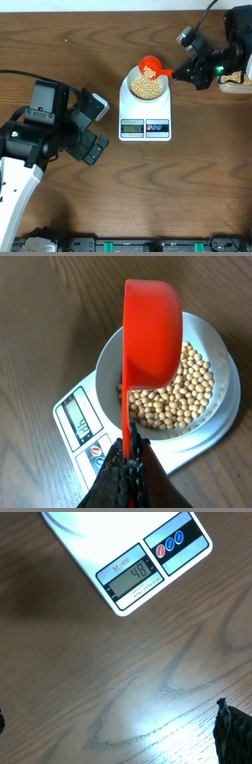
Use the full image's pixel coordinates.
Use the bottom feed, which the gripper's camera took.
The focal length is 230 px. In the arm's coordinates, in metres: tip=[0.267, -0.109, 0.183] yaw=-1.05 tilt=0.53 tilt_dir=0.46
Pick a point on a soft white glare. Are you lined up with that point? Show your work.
Soft white glare: pixel (183, 730)
Spot straight below the gripper: (104, 677)
Offset right in the image ≈ 0.100 m
Offset up in the image ≈ -0.067 m
Image right, in the arm's axes = (cos(yaw), sin(yaw)) = (cos(-1.05), sin(-1.05)) = (0.498, -0.867)
Image up, in the arm's axes = (-sin(yaw), cos(yaw)) = (0.867, 0.498)
Move = offset right × image right + offset up × image up = 0.100 × (0.498, -0.867) + (-0.067) × (0.867, 0.498) = (-0.008, -0.120) m
Target = tip + move = (0.267, -0.109) + (-0.008, -0.120) = (0.259, -0.229) m
Length of the move = √((-0.008)² + (-0.120)²) = 0.120 m
Lined up (within 0.02 m)? 0.120 ≥ 0.02, so no
